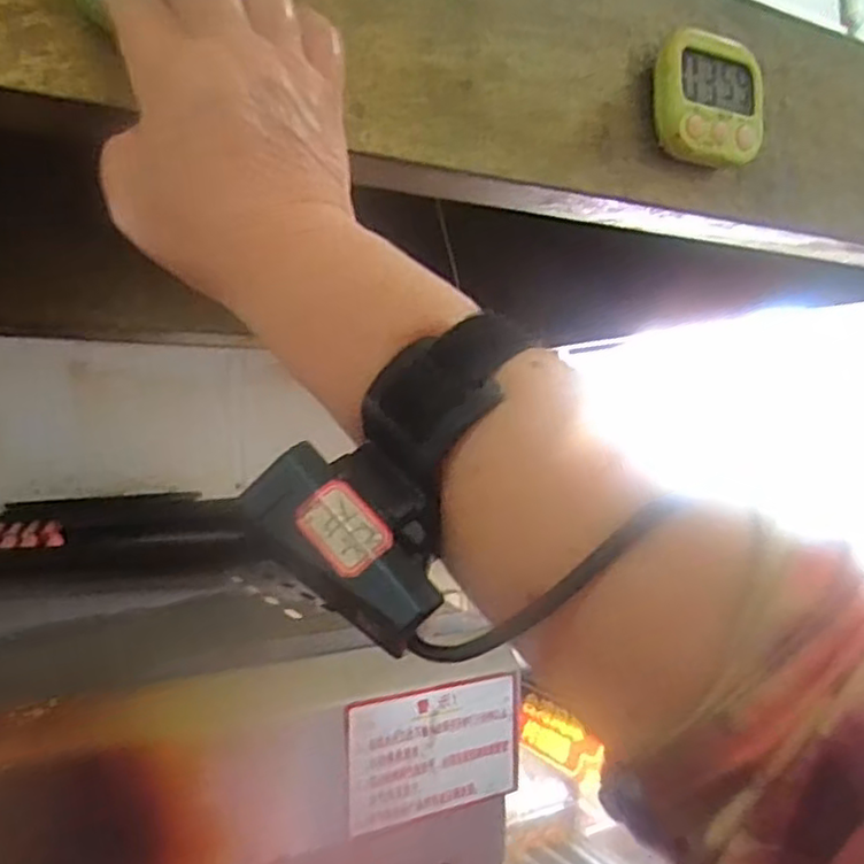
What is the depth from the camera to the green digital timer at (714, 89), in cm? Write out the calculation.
Edge pixels: (707, 31), (708, 168)
Physical size across the view ≈ 8.3 cm
Apparent size = √((708 − 707)² + (168 − 31)²) = 137 px
Focal length ≈ 780 px
Distance from the camera = focal length × physical size / apparent size = 780 × 8.3 / 137 = 47.3 cm
